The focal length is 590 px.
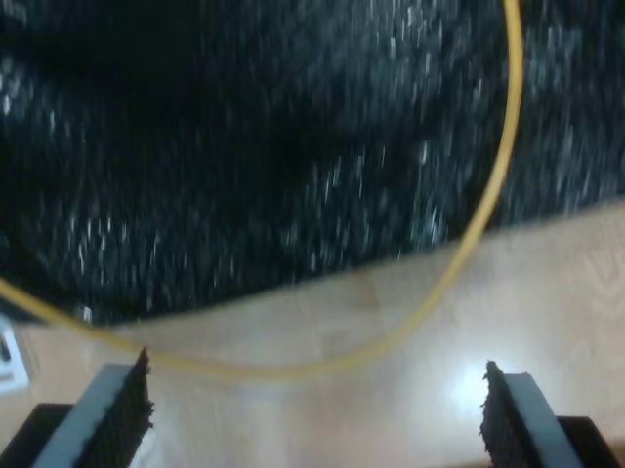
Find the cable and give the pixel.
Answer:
(488, 195)

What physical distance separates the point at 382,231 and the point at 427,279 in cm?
4.1

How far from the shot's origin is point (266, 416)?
36.8 centimetres

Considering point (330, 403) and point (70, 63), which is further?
point (330, 403)

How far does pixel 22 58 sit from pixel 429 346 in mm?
281

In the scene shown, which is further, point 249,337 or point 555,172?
point 249,337

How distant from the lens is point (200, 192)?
1.093 feet

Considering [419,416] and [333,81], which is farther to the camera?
[419,416]

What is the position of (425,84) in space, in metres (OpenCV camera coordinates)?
(0.055, -0.077, 0.310)

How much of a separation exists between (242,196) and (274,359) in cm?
10.3

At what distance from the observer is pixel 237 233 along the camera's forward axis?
13.27 inches

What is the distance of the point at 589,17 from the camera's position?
29.7 centimetres

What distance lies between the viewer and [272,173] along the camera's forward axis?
1.073 feet

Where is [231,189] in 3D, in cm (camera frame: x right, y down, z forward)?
(-4.9, -2.4, 33.1)

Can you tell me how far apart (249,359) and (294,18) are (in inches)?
7.80

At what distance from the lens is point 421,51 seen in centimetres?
30.6

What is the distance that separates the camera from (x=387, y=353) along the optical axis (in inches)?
14.05

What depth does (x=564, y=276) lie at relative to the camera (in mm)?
356
